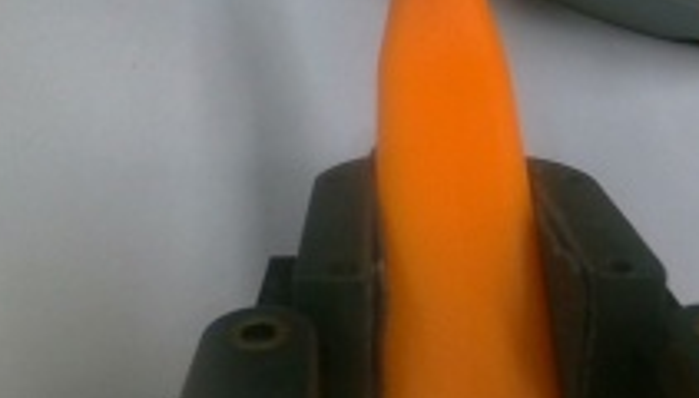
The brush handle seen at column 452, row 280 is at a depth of 2.9 in.
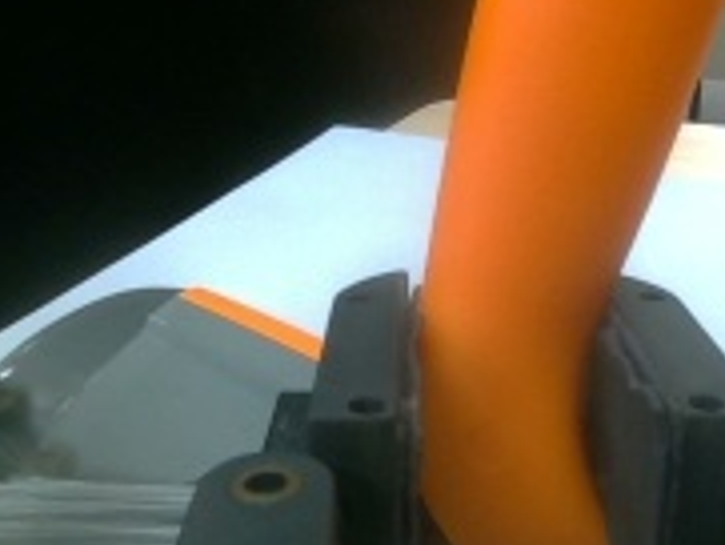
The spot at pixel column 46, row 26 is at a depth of 34.4 in.
